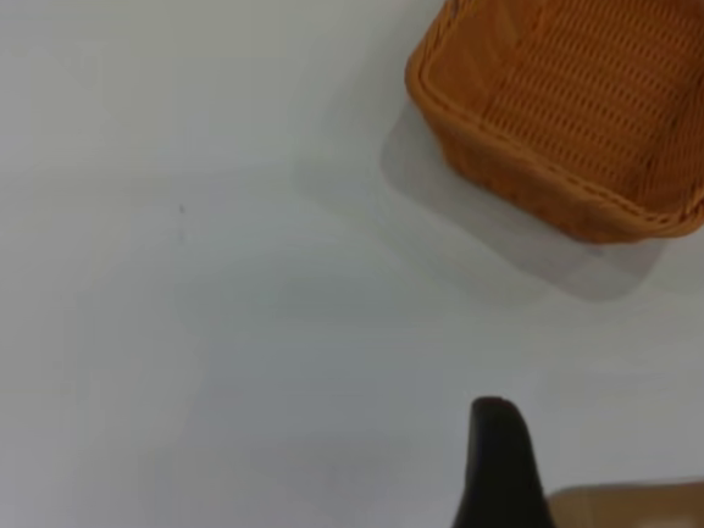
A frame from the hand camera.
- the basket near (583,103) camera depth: 21.5 inches
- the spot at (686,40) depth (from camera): 22.3 inches
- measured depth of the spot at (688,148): 19.3 inches
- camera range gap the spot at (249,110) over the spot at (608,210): 5.6 inches
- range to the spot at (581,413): 18.3 inches
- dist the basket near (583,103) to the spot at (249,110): 9.6 inches
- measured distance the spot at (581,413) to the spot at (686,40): 11.9 inches
